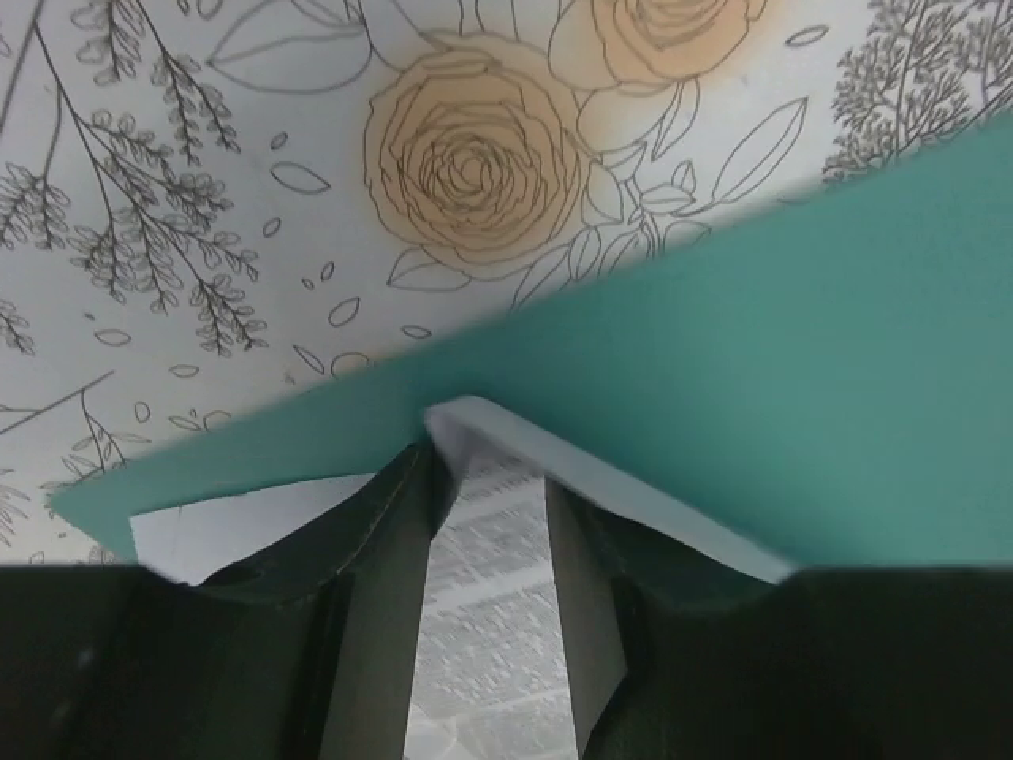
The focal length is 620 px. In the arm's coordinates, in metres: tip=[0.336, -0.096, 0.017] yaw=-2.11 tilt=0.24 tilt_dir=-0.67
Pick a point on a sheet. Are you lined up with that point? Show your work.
Sheet: at (261, 197)
Going straight down, the gripper lands at: (488, 456)
Offset right in the picture ~ -0.040 m
Offset up in the picture ~ 0.065 m
Picture right, in the arm's axes = (cos(yaw), sin(yaw)) = (cos(-2.11), sin(-2.11)) = (-0.513, -0.858)
Picture up, in the arm's axes = (-sin(yaw), cos(yaw)) = (0.858, -0.513)
Move = offset right * picture right + offset up * picture up = -0.040 * (-0.513, -0.858) + 0.065 * (0.858, -0.513) = (0.076, 0.001) m
Target = tip + move = (0.336, -0.096) + (0.076, 0.001) = (0.412, -0.095) m
Length of the move = sqrt(0.076**2 + 0.001**2) = 0.076 m
Lined up (within 0.02 m)? 0.076 >= 0.02, so no
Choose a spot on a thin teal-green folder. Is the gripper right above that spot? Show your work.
Thin teal-green folder: at (800, 372)
Going straight down, the gripper lands at: (488, 456)
Offset right in the picture ~ 0.069 m
Offset up in the picture ~ 0.024 m
Picture right, in the arm's axes = (cos(yaw), sin(yaw)) = (cos(-2.11), sin(-2.11)) = (-0.513, -0.858)
Picture up, in the arm's axes = (-sin(yaw), cos(yaw)) = (0.858, -0.513)
Move = offset right * picture right + offset up * picture up = 0.069 * (-0.513, -0.858) + 0.024 * (0.858, -0.513) = (-0.015, -0.072) m
Target = tip + move = (0.336, -0.096) + (-0.015, -0.072) = (0.321, -0.168) m
Length of the move = sqrt((-0.015)**2 + (-0.072)**2) = 0.074 m
Lined up (within 0.02 m)? 0.074 >= 0.02, so no
